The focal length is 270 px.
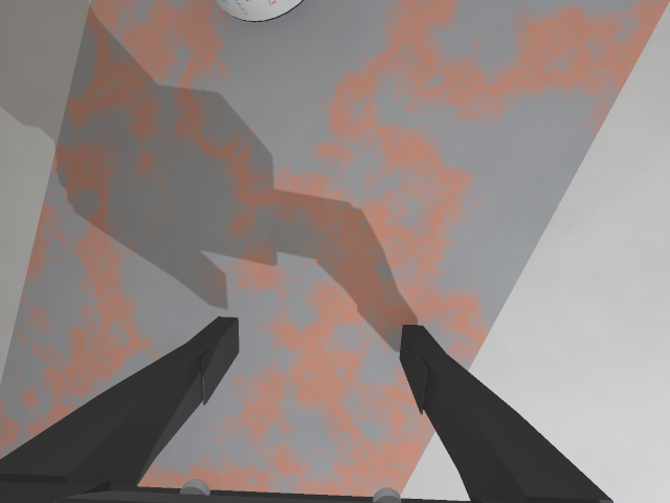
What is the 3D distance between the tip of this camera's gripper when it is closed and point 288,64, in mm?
143

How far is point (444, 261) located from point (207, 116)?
0.153m

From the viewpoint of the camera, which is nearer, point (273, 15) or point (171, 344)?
point (273, 15)

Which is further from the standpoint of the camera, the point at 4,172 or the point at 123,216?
the point at 4,172

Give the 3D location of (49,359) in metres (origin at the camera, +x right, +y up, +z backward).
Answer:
(-0.209, -0.079, -0.196)

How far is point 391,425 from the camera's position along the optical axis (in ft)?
0.466

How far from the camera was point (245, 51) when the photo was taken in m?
0.146

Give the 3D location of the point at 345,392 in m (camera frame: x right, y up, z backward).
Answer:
(0.006, -0.077, -0.146)

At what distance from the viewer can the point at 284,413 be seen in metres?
0.156

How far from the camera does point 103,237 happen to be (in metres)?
0.177

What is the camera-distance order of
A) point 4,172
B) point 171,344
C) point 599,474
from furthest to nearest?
point 4,172
point 171,344
point 599,474

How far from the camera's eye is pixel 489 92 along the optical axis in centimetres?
12.2

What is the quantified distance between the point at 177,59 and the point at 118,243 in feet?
0.391

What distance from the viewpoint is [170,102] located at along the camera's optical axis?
0.159 meters

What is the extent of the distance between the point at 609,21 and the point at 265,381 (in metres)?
0.235

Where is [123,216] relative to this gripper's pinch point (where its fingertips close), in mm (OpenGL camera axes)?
(-129, 66, -38)

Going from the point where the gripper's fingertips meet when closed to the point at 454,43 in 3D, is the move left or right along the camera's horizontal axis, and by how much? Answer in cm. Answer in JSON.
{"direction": "right", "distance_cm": 6.3}

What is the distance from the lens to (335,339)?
5.74 inches

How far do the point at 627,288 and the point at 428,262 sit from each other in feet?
0.271

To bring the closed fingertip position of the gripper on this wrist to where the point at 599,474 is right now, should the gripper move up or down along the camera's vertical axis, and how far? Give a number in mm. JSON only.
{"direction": "down", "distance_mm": 59}

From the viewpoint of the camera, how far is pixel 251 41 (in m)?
0.145

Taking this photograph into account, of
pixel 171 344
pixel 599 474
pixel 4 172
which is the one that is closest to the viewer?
pixel 599 474

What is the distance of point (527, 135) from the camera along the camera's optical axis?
119mm

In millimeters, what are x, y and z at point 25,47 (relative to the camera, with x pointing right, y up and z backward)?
(-210, 138, -182)

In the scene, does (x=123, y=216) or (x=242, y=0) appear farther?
(x=123, y=216)

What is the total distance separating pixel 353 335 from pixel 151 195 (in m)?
0.149

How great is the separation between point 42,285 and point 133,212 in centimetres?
9.8
